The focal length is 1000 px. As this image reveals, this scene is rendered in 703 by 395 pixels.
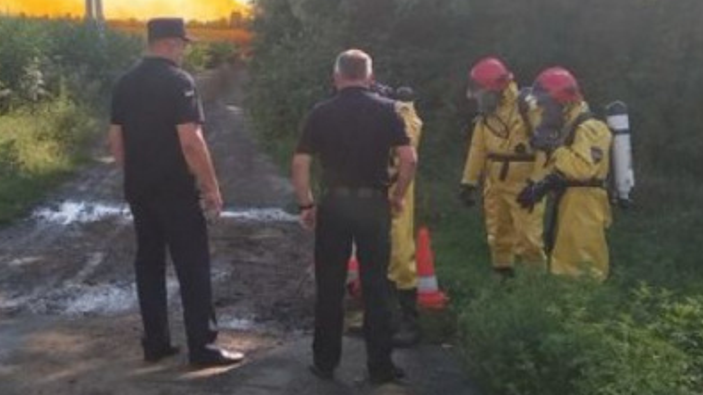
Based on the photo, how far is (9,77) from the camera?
78.7 feet

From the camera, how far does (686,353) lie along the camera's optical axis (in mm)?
4789

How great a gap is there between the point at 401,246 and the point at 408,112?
3.12 ft

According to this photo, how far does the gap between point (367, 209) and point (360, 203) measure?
53mm

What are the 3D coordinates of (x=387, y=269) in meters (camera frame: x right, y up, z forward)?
(0.21, -0.42, 6.02)

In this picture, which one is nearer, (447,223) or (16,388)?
(16,388)

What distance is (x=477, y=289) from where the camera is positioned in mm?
7682

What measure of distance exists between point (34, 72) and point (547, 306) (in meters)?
21.2

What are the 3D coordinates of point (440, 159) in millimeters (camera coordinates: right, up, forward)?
(1412, 620, 16333)

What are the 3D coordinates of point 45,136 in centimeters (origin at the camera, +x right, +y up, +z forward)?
(-583, 116, 1863)

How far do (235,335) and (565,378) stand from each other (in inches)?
109

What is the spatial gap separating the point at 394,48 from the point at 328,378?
11.7m

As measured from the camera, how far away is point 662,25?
15.7m

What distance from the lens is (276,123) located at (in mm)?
20239

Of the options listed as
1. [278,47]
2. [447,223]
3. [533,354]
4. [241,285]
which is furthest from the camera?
[278,47]

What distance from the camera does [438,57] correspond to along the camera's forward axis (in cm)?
1667

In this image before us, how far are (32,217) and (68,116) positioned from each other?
9.80 meters

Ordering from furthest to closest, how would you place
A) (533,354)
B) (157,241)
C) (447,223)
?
(447,223), (157,241), (533,354)

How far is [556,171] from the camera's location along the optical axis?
23.2 ft

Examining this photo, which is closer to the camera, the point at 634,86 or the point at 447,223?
the point at 447,223

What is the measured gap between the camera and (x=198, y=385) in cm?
571

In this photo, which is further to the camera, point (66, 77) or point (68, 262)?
point (66, 77)

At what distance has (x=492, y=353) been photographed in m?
5.27
